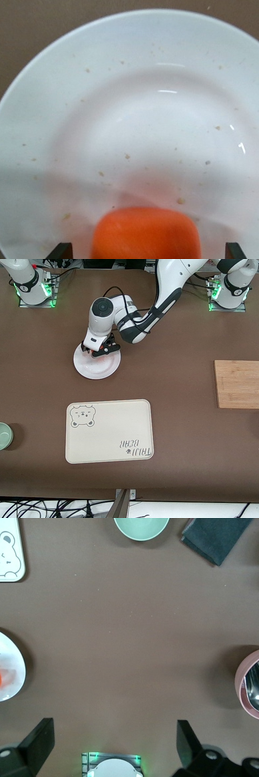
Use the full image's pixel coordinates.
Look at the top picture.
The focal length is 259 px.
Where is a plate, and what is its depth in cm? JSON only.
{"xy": [150, 121], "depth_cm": 17.9}
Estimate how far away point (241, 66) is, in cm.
16.0
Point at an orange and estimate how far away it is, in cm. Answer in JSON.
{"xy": [145, 255], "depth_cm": 14.7}
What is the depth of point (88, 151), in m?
0.179
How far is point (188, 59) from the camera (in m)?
0.161
